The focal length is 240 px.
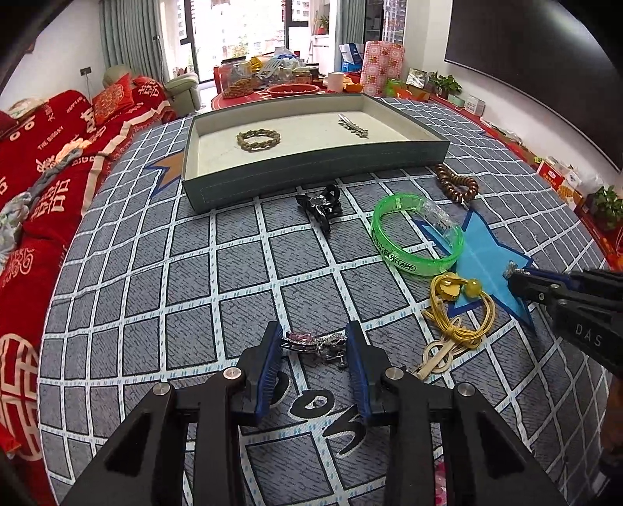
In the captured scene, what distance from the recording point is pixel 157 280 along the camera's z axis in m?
0.150

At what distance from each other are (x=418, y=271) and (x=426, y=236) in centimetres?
4.3

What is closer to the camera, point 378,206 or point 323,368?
point 323,368

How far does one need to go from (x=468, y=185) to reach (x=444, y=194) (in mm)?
31

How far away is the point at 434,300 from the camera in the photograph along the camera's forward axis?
0.434 feet

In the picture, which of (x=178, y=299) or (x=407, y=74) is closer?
(x=178, y=299)

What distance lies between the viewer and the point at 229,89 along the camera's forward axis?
85.7cm

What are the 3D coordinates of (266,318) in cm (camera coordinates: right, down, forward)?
(-2.8, 3.0, 13.6)

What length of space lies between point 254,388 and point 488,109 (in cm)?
248.6

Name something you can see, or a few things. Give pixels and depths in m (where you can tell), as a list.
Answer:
- red sofa cover (43, 164)
- beaded bracelet (258, 139)
- grey tray (312, 166): 0.199 m
- silver hair clip (353, 125): 0.287 m

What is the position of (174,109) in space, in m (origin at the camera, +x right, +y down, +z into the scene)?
(-1.354, -1.521, 1.662)

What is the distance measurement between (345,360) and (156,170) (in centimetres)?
31.6

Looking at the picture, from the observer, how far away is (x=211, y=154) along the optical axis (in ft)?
0.841

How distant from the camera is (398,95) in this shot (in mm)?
1885

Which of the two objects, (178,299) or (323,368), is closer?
(323,368)

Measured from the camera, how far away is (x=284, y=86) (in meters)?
0.719

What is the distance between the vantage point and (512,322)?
0.428 feet

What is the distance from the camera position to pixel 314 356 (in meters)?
0.123
